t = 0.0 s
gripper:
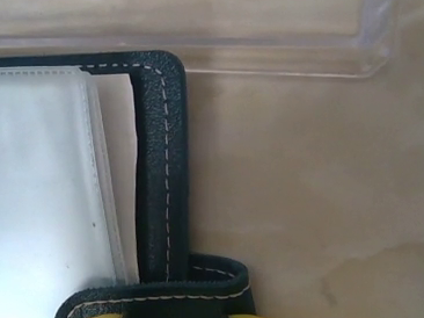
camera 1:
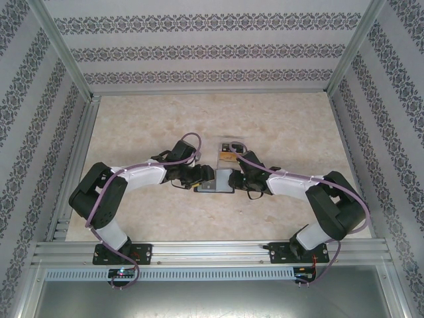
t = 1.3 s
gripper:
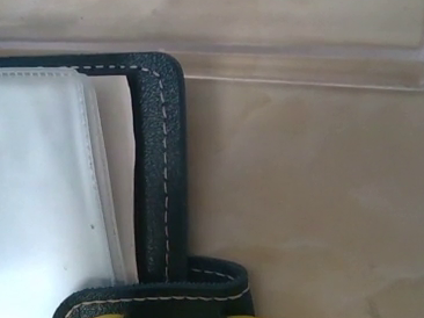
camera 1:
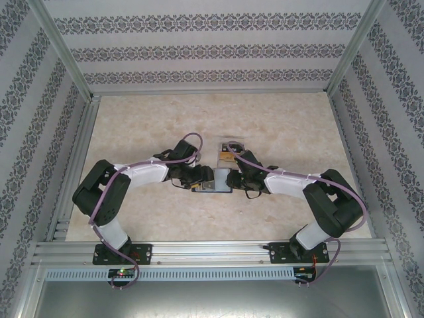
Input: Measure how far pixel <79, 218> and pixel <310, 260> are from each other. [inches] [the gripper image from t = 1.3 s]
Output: 1.8 inches
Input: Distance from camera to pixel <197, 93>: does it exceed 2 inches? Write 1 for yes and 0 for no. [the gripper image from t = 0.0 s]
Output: 1
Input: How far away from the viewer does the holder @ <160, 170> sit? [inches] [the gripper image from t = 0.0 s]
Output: 3.5 inches
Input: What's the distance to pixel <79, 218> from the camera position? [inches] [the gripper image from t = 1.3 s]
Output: 3.6 inches
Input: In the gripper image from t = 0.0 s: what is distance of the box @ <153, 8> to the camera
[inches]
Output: 3.8 inches
